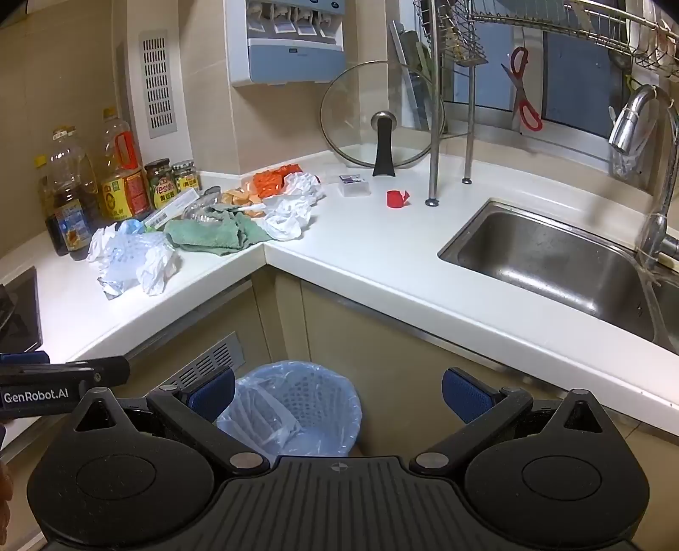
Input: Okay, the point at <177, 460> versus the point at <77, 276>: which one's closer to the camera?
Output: The point at <177, 460>.
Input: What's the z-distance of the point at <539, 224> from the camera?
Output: Approx. 61.9 cm.
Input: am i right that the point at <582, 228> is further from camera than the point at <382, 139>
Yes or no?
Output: No.
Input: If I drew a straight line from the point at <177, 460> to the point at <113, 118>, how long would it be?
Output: Approx. 78.9 cm.
